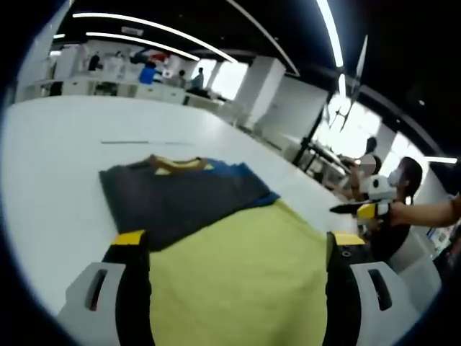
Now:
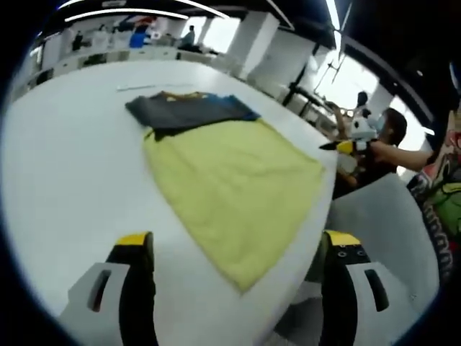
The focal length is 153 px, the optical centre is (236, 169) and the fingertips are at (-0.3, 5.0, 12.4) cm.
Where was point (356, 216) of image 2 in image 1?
out of view
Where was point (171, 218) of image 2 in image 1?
out of view
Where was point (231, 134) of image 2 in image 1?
[243, 236]
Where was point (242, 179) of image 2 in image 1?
[255, 316]
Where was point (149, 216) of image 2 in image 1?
out of view
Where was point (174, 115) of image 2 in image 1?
[163, 206]
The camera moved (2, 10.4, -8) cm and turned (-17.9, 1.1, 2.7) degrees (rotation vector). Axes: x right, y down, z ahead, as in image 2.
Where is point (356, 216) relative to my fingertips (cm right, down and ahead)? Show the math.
In image 1: out of view, so can't triangulate
Depth ≈ 20.4 cm
Right of the camera ≈ 21.6 cm
Down from the camera ≈ 8.6 cm
Offset = (right, down, depth) − fingertips = (21.6, 8.6, 20.4) − (-0.3, 5.0, 12.4) = (21.9, 3.6, 8.0) cm
If I closed now, would that point be between the fingertips? no
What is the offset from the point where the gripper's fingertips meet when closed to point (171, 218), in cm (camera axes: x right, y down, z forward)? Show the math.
In image 1: out of view, so can't triangulate
Depth ≈ 14.5 cm
Right of the camera ≈ -6.9 cm
Down from the camera ≈ 5.2 cm
Offset = (right, down, depth) − fingertips = (-6.9, 5.2, 14.5) − (-0.3, 5.0, 12.4) = (-6.6, 0.2, 2.1) cm
If I closed now, would that point be between the fingertips? no
